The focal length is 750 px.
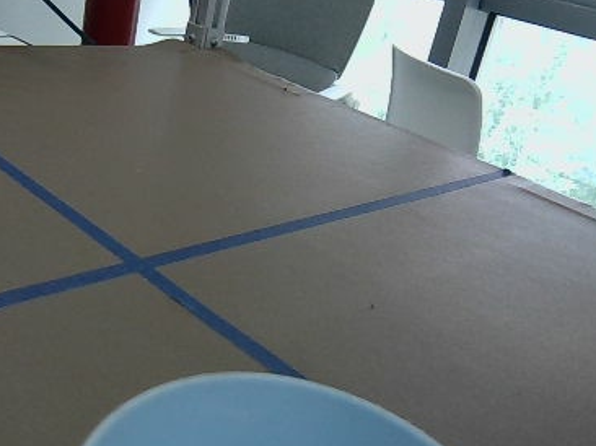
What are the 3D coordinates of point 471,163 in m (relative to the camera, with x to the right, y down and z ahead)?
(0.150, -0.052, 0.673)

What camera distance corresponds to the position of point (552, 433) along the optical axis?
1.040ft

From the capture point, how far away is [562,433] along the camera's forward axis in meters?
0.319

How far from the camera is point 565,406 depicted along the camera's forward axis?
0.338 m

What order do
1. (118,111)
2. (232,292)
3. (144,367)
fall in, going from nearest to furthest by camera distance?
(144,367) < (232,292) < (118,111)

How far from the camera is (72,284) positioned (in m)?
0.336

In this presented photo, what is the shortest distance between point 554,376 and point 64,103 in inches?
16.20

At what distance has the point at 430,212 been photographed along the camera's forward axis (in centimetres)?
53.1

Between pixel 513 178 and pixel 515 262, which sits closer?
pixel 515 262

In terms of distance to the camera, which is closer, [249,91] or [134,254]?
[134,254]

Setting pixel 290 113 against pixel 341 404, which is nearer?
pixel 341 404

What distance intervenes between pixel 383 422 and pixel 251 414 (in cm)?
3.3

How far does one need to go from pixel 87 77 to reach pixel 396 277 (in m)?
0.383

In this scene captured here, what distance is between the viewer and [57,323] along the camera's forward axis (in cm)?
30.5

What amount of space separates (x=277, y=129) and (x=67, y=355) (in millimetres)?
386

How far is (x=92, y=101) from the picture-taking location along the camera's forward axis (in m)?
0.602

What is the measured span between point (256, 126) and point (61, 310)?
35.3 centimetres

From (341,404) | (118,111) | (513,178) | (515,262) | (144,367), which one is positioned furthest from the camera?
(513,178)

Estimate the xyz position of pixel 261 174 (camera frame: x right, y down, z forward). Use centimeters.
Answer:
(-2.6, -3.4, 53.0)

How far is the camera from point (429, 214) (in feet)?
1.741

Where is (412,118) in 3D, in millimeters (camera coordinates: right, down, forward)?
(244, -225, 1637)

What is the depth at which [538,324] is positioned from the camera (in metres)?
0.407

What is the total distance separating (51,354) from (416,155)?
1.425ft
